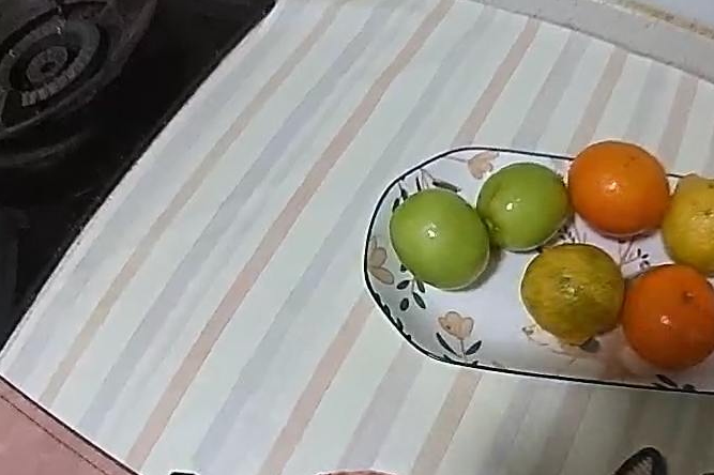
Input: Given the small fruit at (616, 185), is the flowered plate at (480, 325) left or right of it in the image?
Output: left
Input: If the robot picked up the small fruit at (616, 185), which way would it have to carry it in the image to reach the flowered plate at (480, 325), down or up?
Output: down
Input: Is the small fruit at (616, 185) wider than what fits between fingers that open to 4.1 cm? Yes or no?
Output: yes
